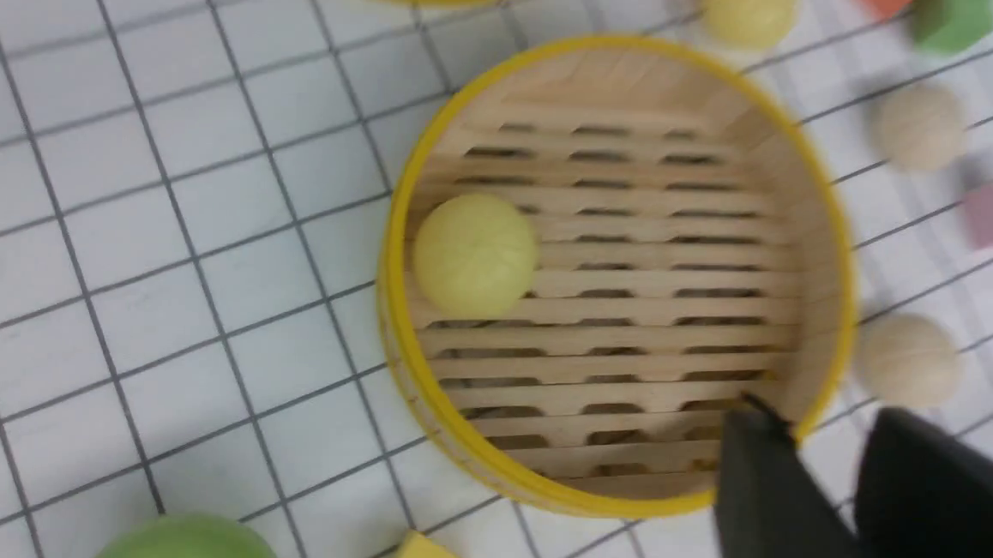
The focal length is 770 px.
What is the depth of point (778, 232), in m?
0.39
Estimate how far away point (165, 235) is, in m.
0.35
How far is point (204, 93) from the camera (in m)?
0.37
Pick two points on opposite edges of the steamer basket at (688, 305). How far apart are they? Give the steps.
Physical size ≈ 20.9 cm
Edges: (590, 38), (638, 517)
Size in pixels = √((638 − 590)² + (517 − 38)²) = 481 px
